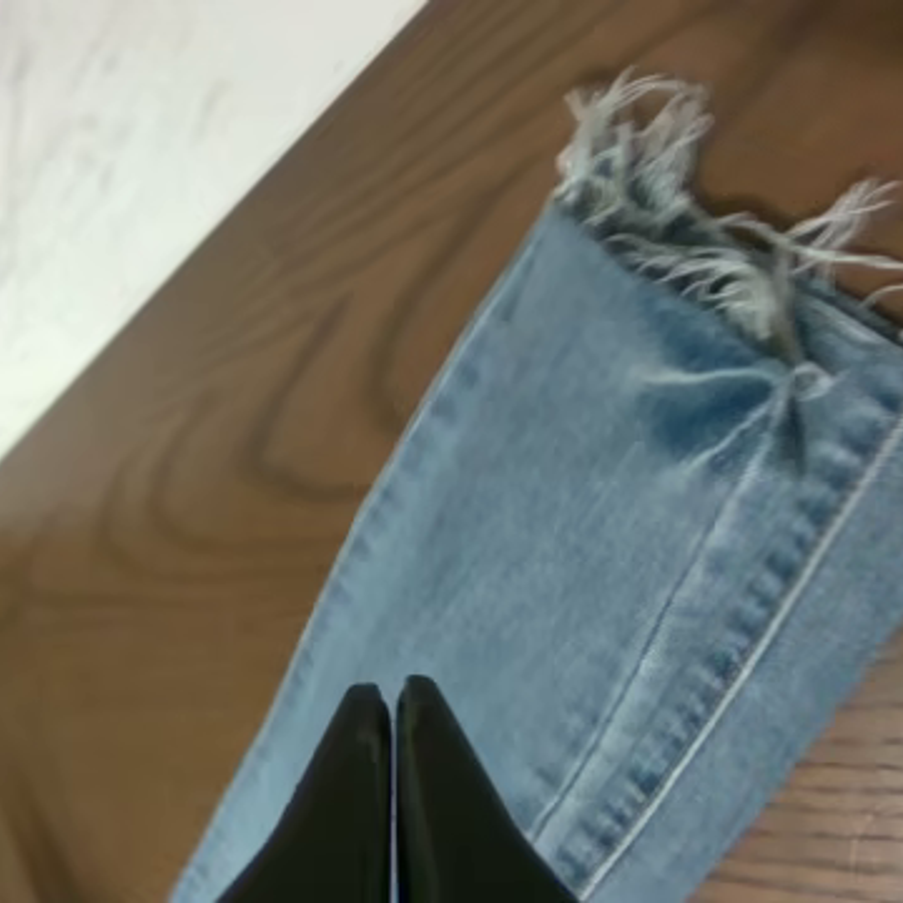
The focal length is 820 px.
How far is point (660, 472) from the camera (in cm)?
21.2
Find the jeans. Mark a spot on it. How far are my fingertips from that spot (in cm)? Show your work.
Where the fingertips would meet: pixel (384, 747), depth: about 9.5 cm
Jeans: pixel (703, 465), depth: about 20.2 cm
Forward = object depth - fingertip depth = 20.2 - 9.5 = 10.7 cm
Right of the fingertips: about 7.9 cm
Down from the fingertips: about -3.1 cm
Straight-line distance = sqrt(forward^2 + right^2 + down^2) = sqrt(10.7^2 + 7.9^2 + (-3.1)^2) = 13.7 cm
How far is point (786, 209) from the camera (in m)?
0.179
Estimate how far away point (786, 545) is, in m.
0.190
